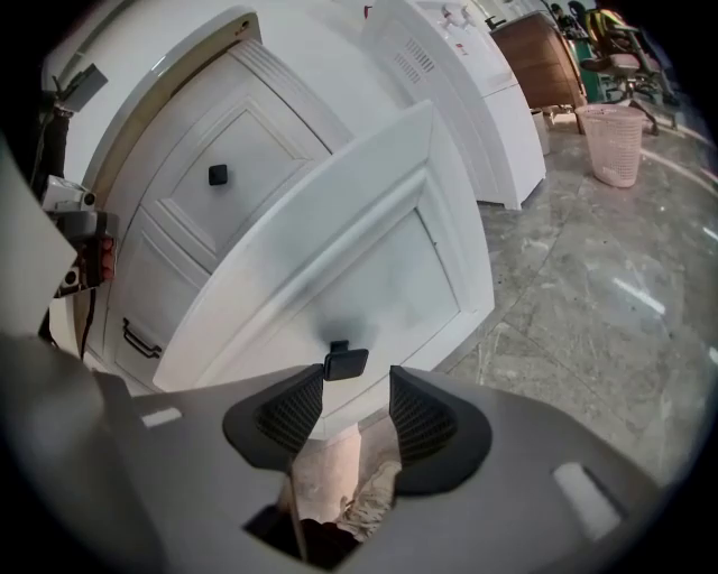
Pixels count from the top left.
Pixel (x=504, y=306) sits 0.34 metres from the camera.
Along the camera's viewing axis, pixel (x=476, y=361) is 0.32 metres out.
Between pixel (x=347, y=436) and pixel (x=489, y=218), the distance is 0.89 metres.
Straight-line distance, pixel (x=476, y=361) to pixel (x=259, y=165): 0.57 metres.
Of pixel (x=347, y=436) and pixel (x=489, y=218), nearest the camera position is pixel (x=347, y=436).
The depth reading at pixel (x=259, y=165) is 0.22 metres.
